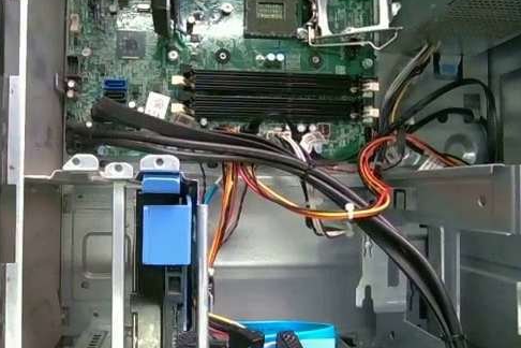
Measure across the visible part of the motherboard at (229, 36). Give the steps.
True size ≈ 22.9 cm
Edge pixels: (66, 34), (358, 38)
Apparent size = √((358 - 66)² + (38 - 34)²) = 292 px
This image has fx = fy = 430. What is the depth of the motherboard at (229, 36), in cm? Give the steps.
Depth = focal length × true size / apparent size = 430 × 22.9 / 292 = 33.7 cm
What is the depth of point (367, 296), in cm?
29.7
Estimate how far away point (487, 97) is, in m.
0.32
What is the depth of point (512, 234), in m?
0.21
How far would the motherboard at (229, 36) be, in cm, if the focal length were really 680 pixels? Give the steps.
Depth = focal length × true size / apparent size = 680 × 22.9 / 292 = 53.3 cm
